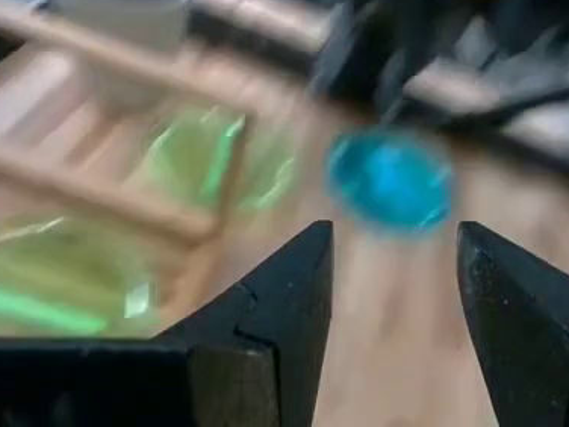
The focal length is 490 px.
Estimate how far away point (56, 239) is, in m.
0.392
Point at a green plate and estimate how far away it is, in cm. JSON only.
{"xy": [53, 280], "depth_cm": 36.8}
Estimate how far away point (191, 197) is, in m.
0.471
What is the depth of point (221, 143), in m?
0.536
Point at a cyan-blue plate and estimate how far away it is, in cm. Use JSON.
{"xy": [389, 177], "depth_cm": 58.8}
